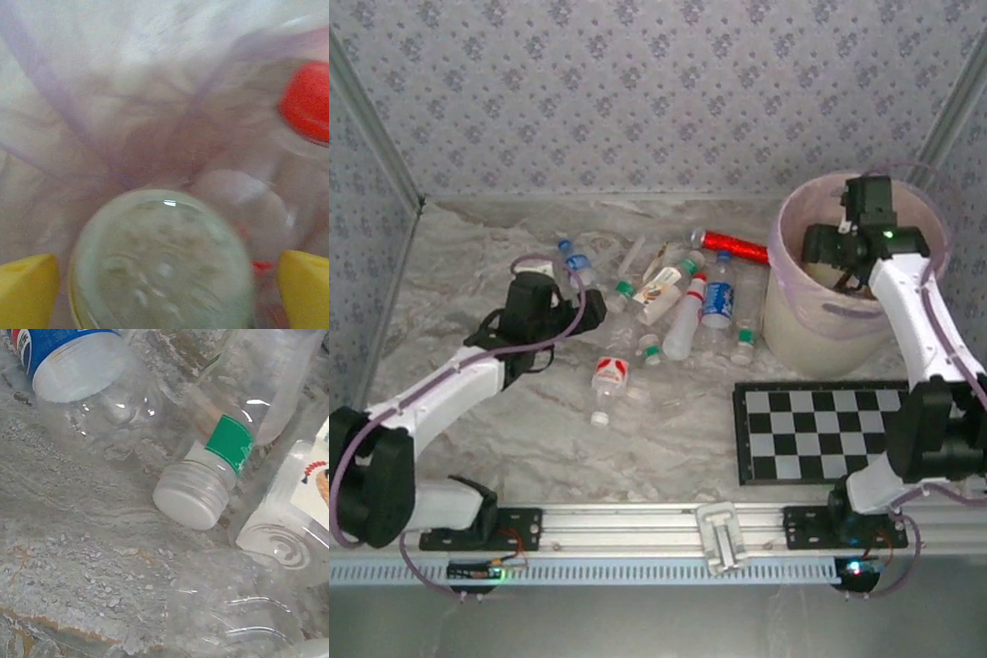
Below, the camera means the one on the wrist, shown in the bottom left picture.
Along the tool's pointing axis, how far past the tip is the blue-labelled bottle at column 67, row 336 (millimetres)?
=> It's 133 mm.
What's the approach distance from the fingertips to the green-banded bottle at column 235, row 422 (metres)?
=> 0.148 m.
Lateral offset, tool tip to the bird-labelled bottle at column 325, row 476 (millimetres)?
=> Roughly 97 mm right.
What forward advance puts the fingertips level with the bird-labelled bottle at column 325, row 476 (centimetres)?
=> Around 13.1 cm to go.
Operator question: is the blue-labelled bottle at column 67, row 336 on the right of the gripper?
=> nope
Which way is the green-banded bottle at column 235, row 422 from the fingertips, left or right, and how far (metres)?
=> 0.046 m right, more or less.
